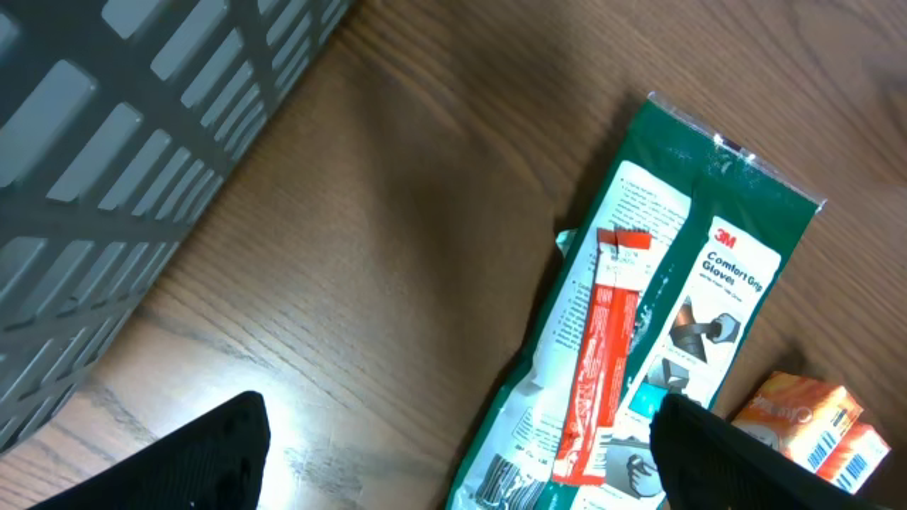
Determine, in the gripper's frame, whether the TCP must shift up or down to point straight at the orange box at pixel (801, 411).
down

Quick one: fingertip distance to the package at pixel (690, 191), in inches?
9.4

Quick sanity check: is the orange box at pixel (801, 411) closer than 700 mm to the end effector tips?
Yes.

